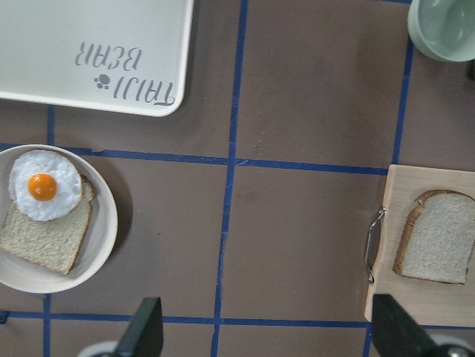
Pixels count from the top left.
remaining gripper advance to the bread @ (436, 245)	13 inches
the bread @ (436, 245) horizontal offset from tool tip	Right by 11 inches
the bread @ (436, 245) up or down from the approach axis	Down
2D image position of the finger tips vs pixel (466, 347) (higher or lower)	Higher
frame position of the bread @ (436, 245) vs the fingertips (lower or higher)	Higher
